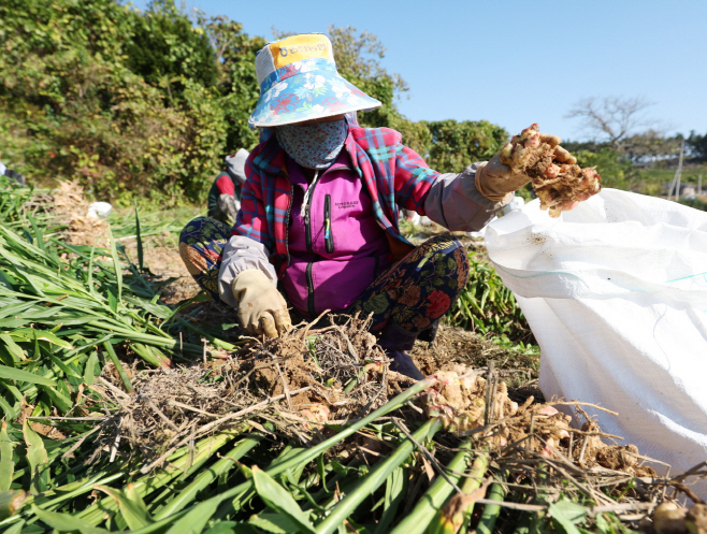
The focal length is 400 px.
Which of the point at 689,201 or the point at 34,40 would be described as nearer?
the point at 34,40

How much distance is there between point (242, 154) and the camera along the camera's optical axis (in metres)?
3.82

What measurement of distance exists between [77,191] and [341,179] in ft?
8.36

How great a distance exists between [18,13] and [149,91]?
218 cm

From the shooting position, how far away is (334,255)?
1521 mm

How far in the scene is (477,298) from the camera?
2.35m

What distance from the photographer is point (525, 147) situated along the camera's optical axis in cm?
104

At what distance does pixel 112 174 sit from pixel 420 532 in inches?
270

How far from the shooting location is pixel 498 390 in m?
0.87

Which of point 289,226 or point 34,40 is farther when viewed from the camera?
point 34,40

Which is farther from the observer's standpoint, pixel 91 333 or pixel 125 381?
pixel 91 333

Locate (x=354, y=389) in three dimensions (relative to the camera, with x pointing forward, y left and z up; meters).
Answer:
(0.98, 0.00, -0.30)

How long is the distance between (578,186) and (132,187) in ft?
22.3

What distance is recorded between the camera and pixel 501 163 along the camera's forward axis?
1.12 metres

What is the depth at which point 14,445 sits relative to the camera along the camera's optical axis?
3.12ft

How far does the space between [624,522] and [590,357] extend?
1.69 ft

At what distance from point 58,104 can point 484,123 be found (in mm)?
8771

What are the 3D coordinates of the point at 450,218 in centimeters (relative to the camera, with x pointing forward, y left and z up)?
(137, -33, 16)

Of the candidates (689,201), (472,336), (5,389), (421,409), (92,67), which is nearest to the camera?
(421,409)

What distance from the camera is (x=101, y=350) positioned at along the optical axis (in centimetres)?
137

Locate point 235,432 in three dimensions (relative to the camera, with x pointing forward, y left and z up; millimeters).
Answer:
(850, 248, -348)

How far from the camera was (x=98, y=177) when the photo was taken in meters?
6.12

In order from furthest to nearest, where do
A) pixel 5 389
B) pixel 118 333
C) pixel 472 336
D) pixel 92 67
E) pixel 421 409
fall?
1. pixel 92 67
2. pixel 472 336
3. pixel 118 333
4. pixel 5 389
5. pixel 421 409
